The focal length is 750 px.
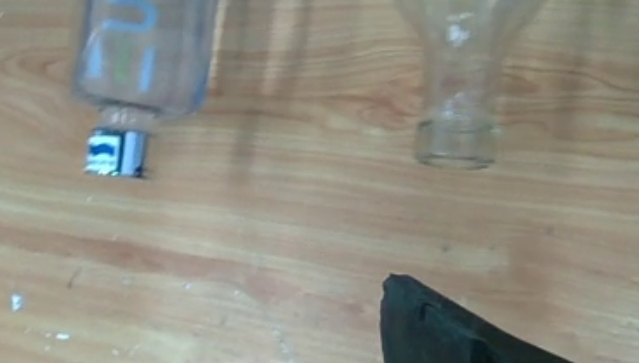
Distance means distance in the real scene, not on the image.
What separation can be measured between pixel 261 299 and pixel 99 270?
4.06 inches

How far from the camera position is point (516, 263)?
360mm

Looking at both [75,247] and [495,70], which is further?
[75,247]

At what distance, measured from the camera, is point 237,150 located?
0.409m

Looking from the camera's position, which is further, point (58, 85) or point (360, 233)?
point (58, 85)

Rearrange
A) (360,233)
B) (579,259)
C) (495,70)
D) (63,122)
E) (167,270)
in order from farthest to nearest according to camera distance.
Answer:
(63,122)
(167,270)
(360,233)
(579,259)
(495,70)

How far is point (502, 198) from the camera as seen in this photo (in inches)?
14.39

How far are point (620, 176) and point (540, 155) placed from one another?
34 millimetres

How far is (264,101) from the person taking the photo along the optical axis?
40.8 centimetres

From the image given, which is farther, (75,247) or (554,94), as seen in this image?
(75,247)

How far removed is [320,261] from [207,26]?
5.16 inches

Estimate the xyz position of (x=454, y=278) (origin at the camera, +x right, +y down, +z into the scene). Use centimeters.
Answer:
(6.1, 4.6, 36.6)

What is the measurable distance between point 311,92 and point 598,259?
0.517 ft

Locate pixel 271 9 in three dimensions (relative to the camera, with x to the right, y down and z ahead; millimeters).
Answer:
(-28, -95, 415)

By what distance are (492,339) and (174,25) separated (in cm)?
27.2

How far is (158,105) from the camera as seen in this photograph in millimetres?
346

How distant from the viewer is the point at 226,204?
406 millimetres

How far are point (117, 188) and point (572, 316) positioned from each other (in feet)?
0.812

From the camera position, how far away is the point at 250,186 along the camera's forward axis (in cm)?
40.3

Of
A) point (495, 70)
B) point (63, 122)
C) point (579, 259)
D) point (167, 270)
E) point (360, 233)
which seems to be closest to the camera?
point (495, 70)

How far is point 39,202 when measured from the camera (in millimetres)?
443

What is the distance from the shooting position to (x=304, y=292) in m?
0.386

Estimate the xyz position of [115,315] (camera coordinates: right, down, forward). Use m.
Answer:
(-0.118, 0.077, 0.416)
